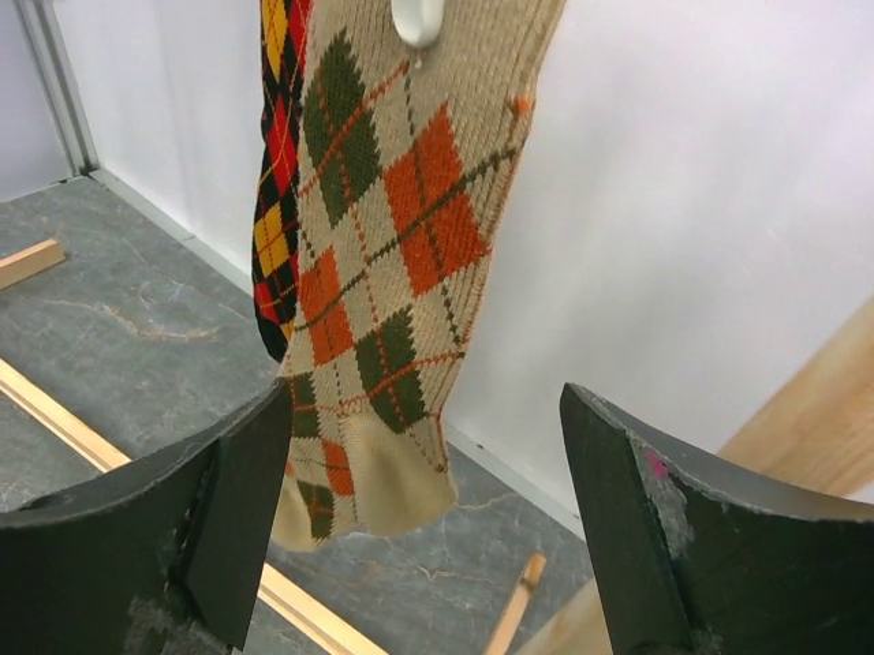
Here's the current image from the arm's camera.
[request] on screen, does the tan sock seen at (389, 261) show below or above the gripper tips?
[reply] above
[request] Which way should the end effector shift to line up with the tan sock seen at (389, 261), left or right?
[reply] left
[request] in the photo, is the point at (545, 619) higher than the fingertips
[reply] no
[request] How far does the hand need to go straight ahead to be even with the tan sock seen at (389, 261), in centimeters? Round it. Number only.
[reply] 3
